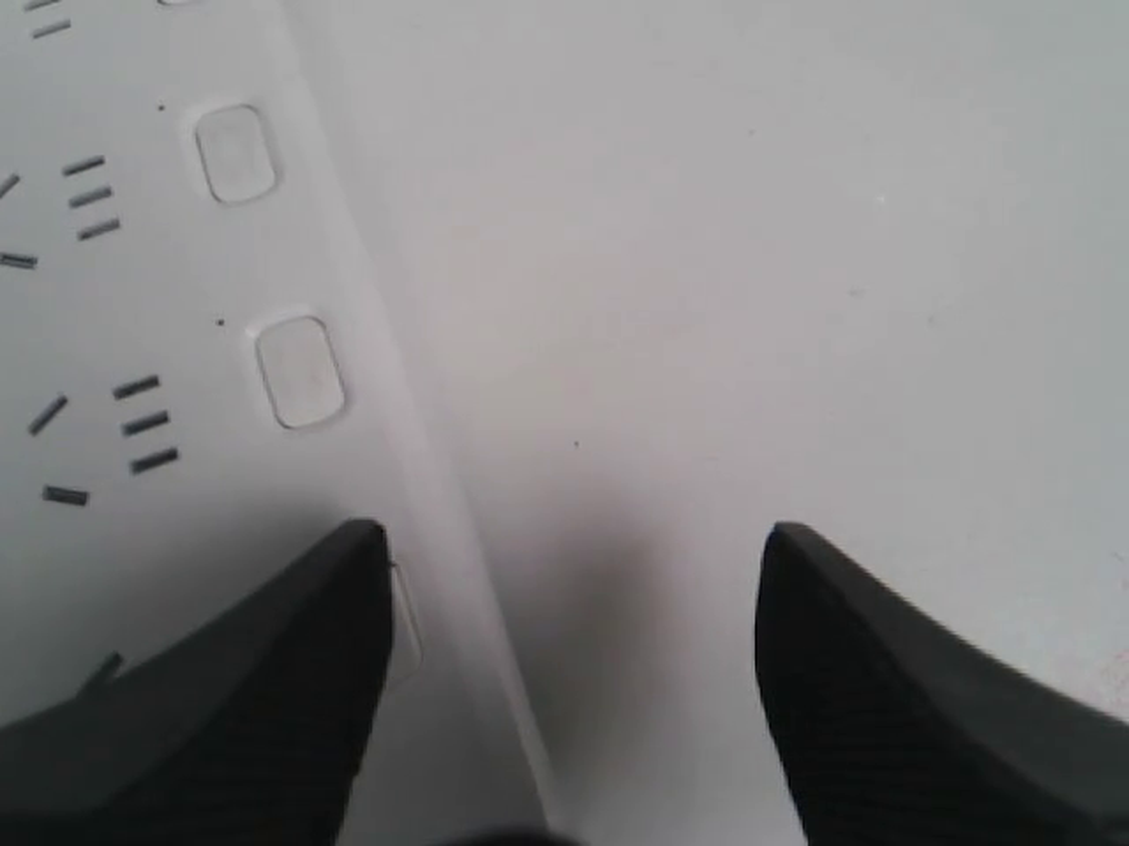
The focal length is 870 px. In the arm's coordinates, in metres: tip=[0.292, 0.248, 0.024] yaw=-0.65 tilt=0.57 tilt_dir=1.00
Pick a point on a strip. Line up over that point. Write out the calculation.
Strip: pixel (138, 388)
Going straight down, the gripper lands at: (577, 617)
Error right in the picture ≈ -0.069 m
Error up in the picture ≈ 0.036 m
Picture right, in the arm's axes = (cos(yaw), sin(yaw)) = (cos(-0.65), sin(-0.65)) = (0.796, -0.605)
Picture up, in the arm's axes = (-sin(yaw), cos(yaw)) = (0.605, 0.796)
Move = error right × picture right + error up × picture up = -0.069 × (0.796, -0.605) + 0.036 × (0.605, 0.796) = (-0.033, 0.070) m
Goal = tip + move = (0.292, 0.248) + (-0.033, 0.070) = (0.259, 0.318) m
Distance to move = √((-0.033)² + 0.070²) = 0.077 m
Lined up before the move (within 0.02 m)? 0.077 ≥ 0.02, so no
